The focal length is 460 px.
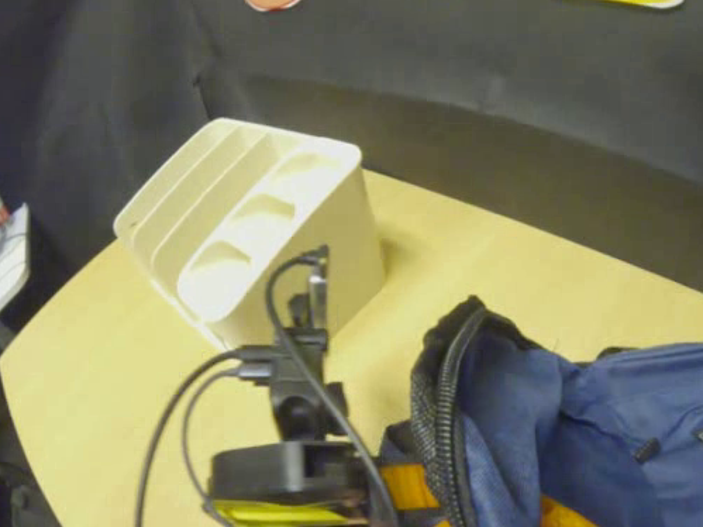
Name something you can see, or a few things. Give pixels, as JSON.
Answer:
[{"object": "schoolbag", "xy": [686, 476]}]

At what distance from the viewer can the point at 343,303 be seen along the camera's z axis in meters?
0.492

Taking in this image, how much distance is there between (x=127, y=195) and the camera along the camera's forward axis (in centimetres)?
102.9

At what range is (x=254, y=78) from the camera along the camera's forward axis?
713mm

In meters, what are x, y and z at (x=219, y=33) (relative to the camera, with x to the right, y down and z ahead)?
(-0.266, -0.447, 0.689)

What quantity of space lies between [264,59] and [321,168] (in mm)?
368

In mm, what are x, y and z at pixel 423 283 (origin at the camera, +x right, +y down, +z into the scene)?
(82, 25, 522)

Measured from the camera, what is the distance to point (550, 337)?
42.3 cm

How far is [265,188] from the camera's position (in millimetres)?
464

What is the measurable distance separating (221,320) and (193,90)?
63.3 cm

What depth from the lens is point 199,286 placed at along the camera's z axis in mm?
414

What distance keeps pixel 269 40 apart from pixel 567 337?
65.6cm

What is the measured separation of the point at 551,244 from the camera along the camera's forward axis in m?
0.511

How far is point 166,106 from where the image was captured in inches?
32.67
